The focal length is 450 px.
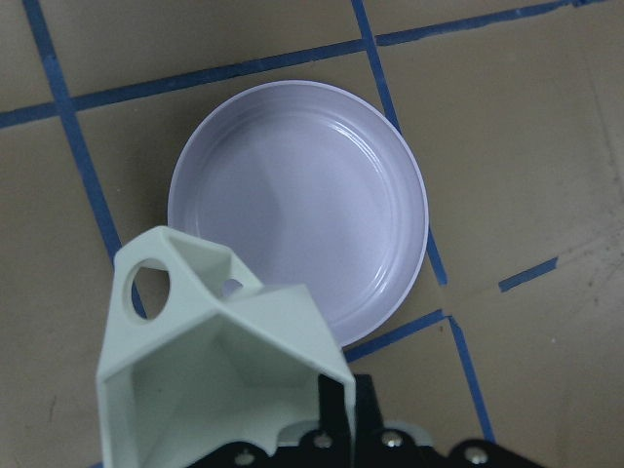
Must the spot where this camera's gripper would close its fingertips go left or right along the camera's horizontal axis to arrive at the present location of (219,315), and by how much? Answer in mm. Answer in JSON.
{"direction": "left", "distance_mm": 53}

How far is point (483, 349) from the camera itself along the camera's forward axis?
40.7 centimetres

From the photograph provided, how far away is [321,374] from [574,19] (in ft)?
1.568

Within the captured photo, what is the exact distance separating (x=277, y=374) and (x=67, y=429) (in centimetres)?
18.7

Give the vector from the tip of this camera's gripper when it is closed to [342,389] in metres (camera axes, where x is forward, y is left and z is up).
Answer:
(-0.014, 0.003, 0.008)

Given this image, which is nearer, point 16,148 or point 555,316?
point 16,148

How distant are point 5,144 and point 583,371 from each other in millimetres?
528

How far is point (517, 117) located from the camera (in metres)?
0.427

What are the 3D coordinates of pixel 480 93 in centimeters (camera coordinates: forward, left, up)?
(41.4, -15.1, 12.9)

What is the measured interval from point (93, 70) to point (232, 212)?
13.5cm

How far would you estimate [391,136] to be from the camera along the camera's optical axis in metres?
0.362

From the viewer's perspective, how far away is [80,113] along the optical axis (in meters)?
0.306

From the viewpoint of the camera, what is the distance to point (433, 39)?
0.400 m

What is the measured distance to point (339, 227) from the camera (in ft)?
1.186

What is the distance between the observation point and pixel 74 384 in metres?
0.301

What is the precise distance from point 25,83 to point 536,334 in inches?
18.28

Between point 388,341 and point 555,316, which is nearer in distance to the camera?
point 388,341

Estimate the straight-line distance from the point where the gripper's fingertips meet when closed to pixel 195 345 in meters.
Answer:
0.083

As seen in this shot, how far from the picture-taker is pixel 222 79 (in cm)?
33.8

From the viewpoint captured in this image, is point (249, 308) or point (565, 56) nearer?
point (249, 308)

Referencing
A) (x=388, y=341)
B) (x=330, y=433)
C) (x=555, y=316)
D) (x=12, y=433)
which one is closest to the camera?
(x=330, y=433)

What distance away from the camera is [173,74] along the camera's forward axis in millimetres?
326

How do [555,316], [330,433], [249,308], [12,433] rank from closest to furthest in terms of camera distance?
[330,433]
[249,308]
[12,433]
[555,316]

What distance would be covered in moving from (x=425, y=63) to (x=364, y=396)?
0.335 meters

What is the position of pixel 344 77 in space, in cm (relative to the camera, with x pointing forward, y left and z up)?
(37.1, -2.3, 12.8)

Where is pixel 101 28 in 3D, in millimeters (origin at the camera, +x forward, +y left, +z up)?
(312, 149, 142)

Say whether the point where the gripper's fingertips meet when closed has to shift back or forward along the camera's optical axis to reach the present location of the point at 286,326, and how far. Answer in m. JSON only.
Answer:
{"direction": "forward", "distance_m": 0.036}
